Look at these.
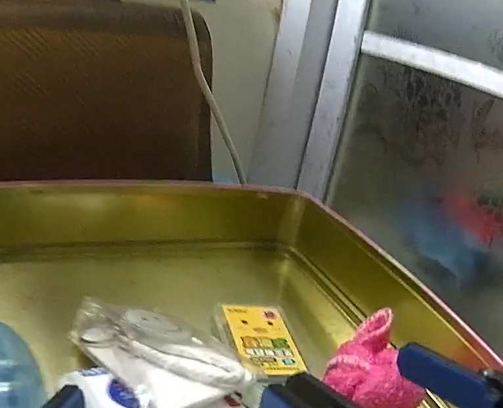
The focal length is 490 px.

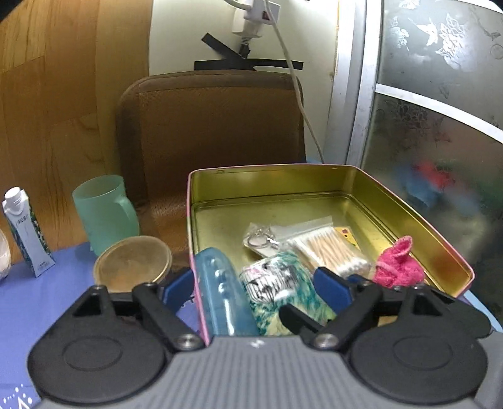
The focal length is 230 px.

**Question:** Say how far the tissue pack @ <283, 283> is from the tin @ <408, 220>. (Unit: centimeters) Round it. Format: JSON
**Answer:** {"result_cm": 23}

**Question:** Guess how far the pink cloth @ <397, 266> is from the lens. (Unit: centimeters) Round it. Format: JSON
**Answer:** {"result_cm": 23}

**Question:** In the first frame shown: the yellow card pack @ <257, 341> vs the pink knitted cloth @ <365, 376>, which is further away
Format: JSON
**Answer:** {"result": "yellow card pack"}

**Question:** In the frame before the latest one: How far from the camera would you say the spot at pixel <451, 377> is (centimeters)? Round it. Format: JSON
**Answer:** {"result_cm": 20}

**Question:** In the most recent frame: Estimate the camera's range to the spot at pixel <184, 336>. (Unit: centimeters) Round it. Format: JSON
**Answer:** {"result_cm": 6}

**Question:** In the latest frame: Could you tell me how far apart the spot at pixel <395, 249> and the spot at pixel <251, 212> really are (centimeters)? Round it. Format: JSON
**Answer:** {"result_cm": 22}

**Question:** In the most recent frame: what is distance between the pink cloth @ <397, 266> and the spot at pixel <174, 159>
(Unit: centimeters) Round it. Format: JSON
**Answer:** {"result_cm": 35}

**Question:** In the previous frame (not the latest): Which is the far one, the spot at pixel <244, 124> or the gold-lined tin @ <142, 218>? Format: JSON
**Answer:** {"result": "spot at pixel <244, 124>"}

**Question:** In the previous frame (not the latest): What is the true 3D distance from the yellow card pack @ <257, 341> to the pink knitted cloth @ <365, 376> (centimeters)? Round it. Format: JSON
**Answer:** {"result_cm": 9}

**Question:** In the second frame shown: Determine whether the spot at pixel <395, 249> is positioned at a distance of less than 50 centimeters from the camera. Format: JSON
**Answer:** {"result": true}

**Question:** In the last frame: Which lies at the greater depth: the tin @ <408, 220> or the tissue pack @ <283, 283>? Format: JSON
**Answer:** {"result": "tin"}

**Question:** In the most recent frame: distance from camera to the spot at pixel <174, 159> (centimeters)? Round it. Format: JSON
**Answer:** {"result_cm": 35}

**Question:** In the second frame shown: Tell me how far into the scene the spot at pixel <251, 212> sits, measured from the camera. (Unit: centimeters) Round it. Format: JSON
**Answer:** {"result_cm": 37}

